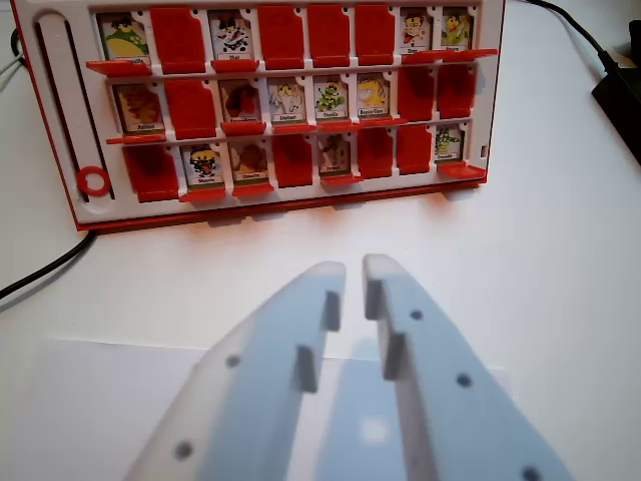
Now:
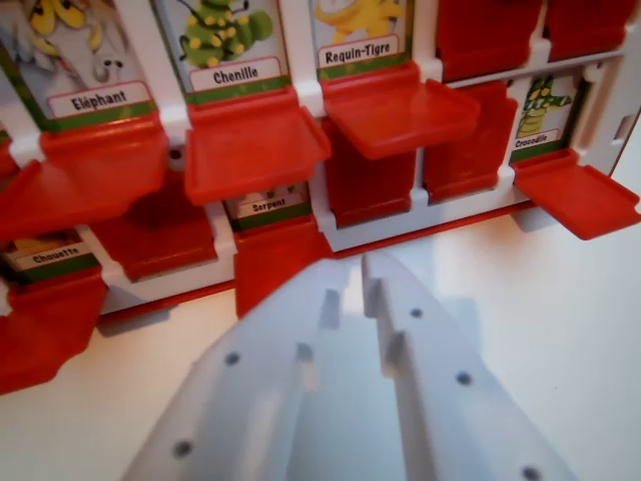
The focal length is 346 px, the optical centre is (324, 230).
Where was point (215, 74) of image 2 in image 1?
[324, 113]
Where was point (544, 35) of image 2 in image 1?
[437, 110]
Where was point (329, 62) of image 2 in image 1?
[361, 113]
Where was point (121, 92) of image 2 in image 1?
[295, 116]
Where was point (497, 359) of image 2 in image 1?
[435, 253]
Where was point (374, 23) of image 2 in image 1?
[376, 103]
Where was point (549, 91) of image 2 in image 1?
[447, 135]
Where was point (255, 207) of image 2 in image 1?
[328, 168]
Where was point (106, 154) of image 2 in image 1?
[293, 129]
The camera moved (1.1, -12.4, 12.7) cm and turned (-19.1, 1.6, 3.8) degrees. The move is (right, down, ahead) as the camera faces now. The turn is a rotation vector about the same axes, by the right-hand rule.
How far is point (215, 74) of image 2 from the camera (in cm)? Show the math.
In image 1: (324, 113)
Lens distortion: small
Without the rotation = (324, 113) rotated by (19.1, -1.6, -3.8) degrees = (300, -38)
Shift in y = -38 - 74 = -112 px
Pixels from centre = -38 - 230 = -268 px
Depth = (focal length * move down - pixels from centre * move ahead) / shift = (346 * (-12.4) - (-268) * 12.7) / (-112) = (-4290.4 - (-3403.6)) / (-112) = -886.8 / (-112) = 7.9 cm
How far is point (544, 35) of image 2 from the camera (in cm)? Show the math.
In image 1: (437, 110)
Lens distortion: small
Without the rotation = (437, 110) rotated by (19.1, -1.6, -3.8) degrees = (434, -50)
Shift in x = 434 - 544 = -110 px
Pixels from centre = 434 - 324 = 110 px
Depth = (focal length * move right - pixels from centre * move ahead) / shift = (346 * 1.1 - 110 * 12.7) / (-110) = (380.6 - 1397) / (-110) = -1016.4 / (-110) = 9.2 cm
